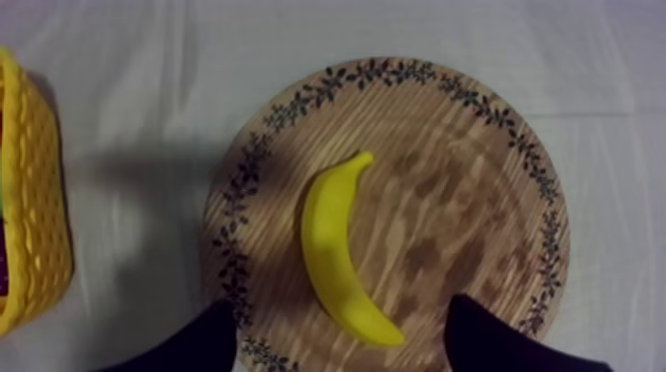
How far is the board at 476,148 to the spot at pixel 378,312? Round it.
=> Approximately 17 cm.
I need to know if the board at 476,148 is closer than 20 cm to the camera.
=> No.
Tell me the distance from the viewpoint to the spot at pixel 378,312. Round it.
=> Approximately 30 cm.
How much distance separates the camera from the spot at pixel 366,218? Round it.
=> Approximately 32 cm.
